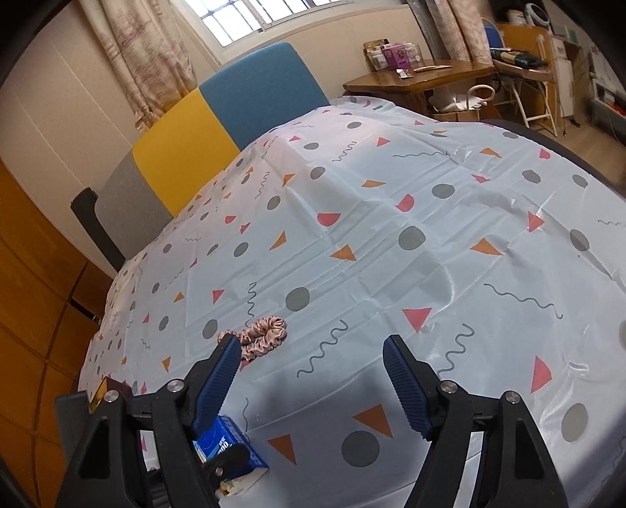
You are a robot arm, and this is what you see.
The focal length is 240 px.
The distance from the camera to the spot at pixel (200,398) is three inches.
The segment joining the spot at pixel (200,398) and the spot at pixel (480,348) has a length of eight inches.
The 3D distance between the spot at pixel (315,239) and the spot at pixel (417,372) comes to ten inches.
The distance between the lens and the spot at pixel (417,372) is three inches.
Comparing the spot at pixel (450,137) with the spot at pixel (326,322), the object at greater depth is the spot at pixel (450,137).
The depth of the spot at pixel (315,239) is twelve inches.
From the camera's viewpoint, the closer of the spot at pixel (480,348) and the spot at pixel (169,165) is the spot at pixel (480,348).
